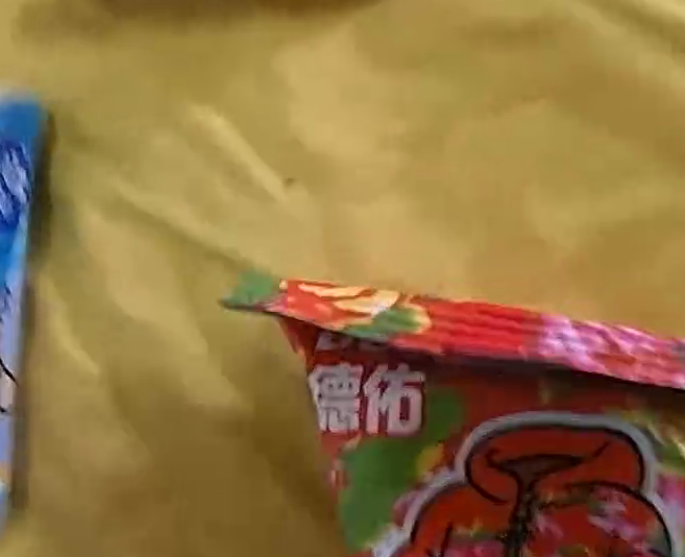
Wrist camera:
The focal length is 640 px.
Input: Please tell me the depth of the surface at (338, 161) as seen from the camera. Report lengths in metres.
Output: 0.117 metres.
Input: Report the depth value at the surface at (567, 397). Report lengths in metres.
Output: 0.074 metres.
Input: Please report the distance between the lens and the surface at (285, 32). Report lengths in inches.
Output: 4.8 inches.
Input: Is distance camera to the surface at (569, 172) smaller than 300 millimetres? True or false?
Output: True.
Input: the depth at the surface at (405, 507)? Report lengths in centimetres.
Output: 7.8 centimetres.
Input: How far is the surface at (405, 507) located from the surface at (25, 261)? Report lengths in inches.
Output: 4.0 inches.
